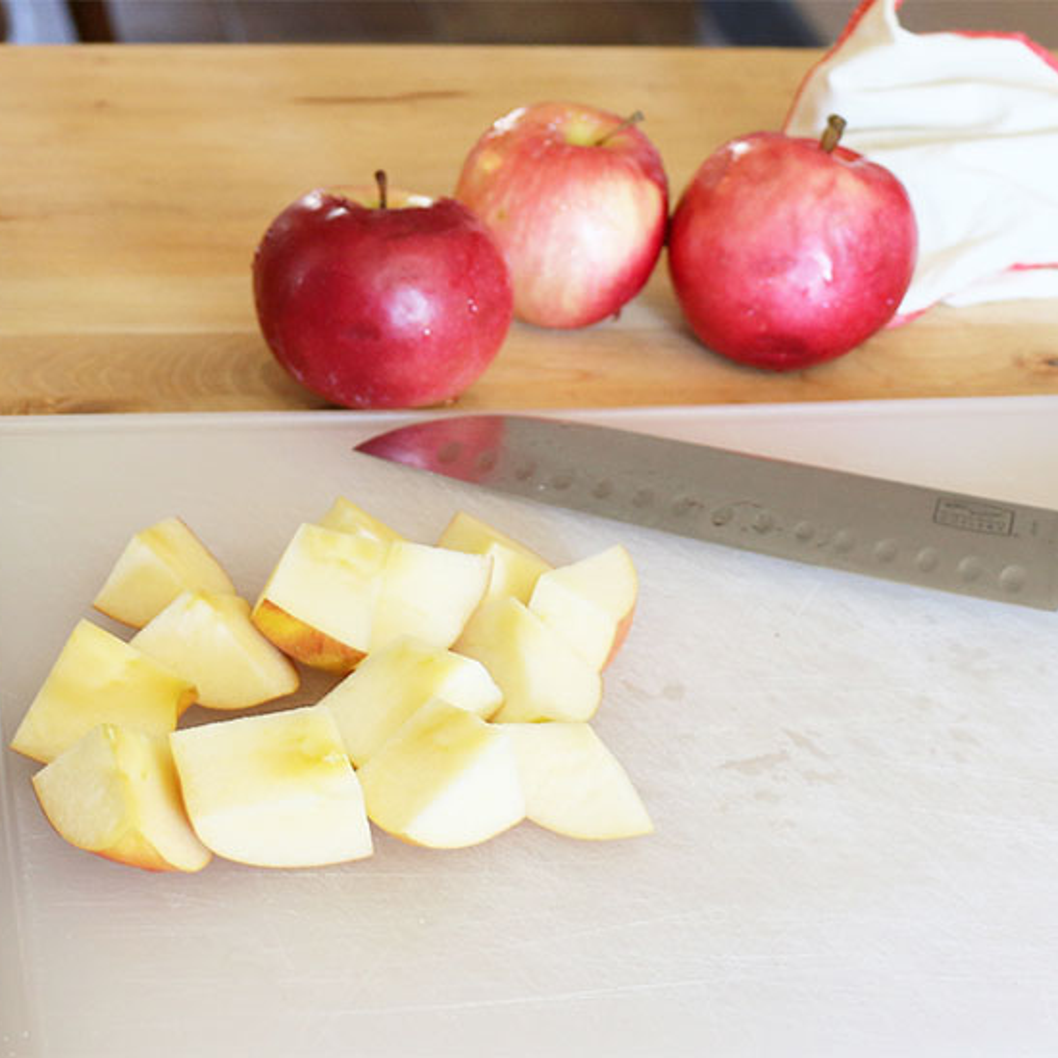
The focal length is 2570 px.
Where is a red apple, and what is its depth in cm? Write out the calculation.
Pixel: (381, 297)
Edges: (252, 268), (508, 324)
Span in the image = sqrt((508 - 252)**2 + (324 - 268)**2) = 262 px
Real span ~ 7.2 cm
Distance = focal length * real span / span in the image = 2570 * 7.2 / 262 = 70.6 cm
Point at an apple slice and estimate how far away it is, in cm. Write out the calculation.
Pixel: (364, 595)
Edges: (254, 606), (487, 583)
Span in the image = sqrt((487 - 254)**2 + (606 - 583)**2) = 234 px
Real span ~ 5.7 cm
Distance = focal length * real span / span in the image = 2570 * 5.7 / 234 = 62.6 cm
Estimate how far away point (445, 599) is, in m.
0.627
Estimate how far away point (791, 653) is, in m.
0.656
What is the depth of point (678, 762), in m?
0.619
